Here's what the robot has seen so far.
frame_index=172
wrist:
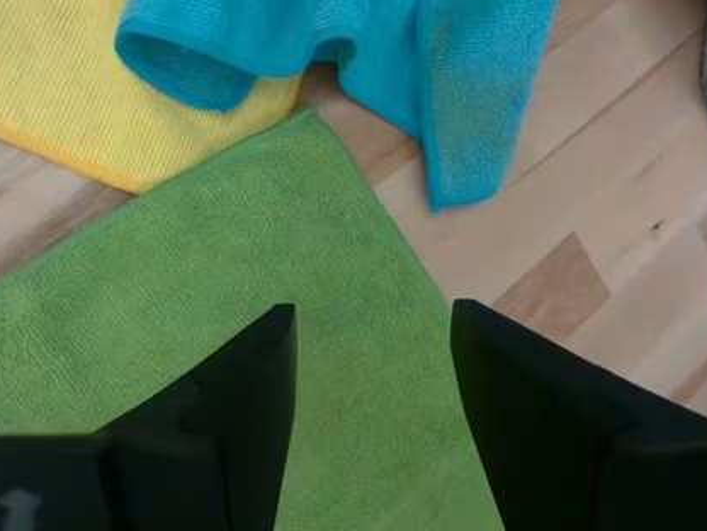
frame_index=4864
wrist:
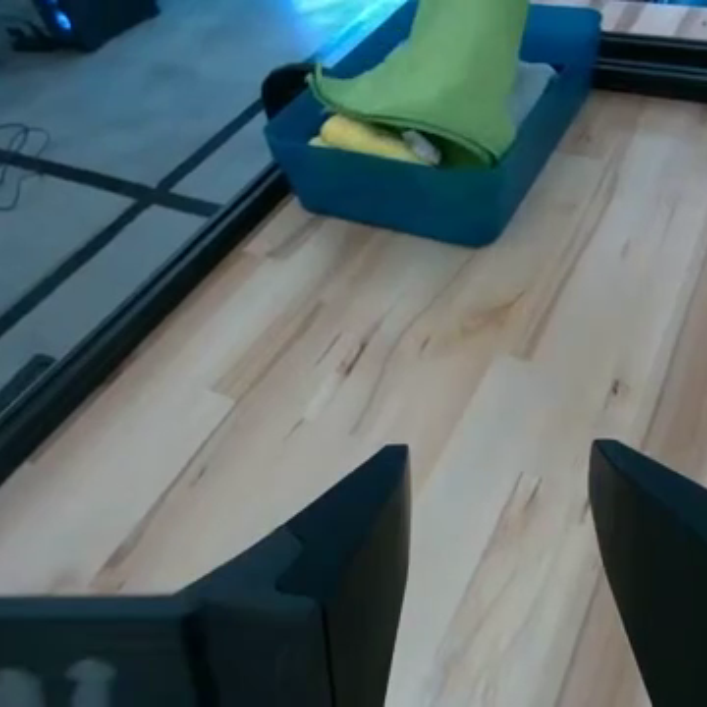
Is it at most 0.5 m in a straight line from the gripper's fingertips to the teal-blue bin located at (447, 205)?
Yes.

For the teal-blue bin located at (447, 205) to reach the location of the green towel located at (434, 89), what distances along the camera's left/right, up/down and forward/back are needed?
Left by 0.008 m, up by 0.067 m, back by 0.028 m.

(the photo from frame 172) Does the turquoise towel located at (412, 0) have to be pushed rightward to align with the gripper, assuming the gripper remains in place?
No.

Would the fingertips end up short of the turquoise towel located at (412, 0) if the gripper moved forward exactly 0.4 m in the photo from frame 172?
No.

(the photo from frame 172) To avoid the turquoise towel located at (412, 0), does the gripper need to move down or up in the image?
Down.

